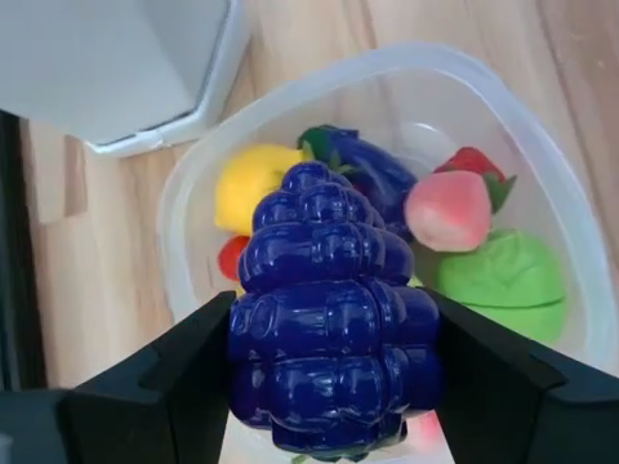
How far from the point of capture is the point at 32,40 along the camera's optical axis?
0.141 meters

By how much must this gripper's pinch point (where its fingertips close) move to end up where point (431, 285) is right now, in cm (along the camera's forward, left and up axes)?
(6.8, -4.7, -0.2)

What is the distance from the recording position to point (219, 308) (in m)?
0.092

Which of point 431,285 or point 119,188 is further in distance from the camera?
point 119,188

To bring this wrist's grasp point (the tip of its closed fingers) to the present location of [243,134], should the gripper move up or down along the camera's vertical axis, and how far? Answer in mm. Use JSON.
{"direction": "up", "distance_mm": 65}

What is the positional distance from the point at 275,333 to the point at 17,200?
0.277 meters

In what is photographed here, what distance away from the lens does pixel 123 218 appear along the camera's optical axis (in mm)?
256

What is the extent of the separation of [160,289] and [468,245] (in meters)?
0.174

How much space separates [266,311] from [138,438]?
1.24 inches

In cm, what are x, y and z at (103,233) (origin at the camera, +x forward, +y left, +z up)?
(25.8, 13.1, -0.1)

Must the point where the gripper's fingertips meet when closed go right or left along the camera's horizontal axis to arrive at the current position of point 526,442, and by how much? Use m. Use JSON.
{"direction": "right", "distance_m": 0.029}

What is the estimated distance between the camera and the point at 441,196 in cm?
15.6

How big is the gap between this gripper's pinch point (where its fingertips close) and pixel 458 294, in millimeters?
79

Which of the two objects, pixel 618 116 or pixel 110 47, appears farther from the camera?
pixel 618 116

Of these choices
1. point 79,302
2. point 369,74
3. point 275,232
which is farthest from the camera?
point 79,302

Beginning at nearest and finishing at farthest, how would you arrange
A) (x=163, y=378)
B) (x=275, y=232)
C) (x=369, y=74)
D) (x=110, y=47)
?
(x=163, y=378) → (x=275, y=232) → (x=110, y=47) → (x=369, y=74)

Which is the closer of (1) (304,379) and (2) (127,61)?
(1) (304,379)

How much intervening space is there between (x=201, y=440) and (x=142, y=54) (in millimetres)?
160

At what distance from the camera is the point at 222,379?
0.083 meters

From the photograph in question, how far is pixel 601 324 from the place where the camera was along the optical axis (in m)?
0.151

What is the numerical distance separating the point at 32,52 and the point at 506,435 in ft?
0.597

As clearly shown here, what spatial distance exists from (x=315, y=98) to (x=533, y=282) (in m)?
0.117

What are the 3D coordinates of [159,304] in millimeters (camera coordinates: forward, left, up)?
(244, 90, -44)

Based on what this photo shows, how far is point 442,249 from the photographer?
16.3cm

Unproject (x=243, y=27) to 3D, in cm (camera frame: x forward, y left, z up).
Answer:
(22.8, 3.7, 11.2)

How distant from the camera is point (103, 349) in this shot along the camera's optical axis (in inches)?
9.86

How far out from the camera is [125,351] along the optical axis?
0.810 feet
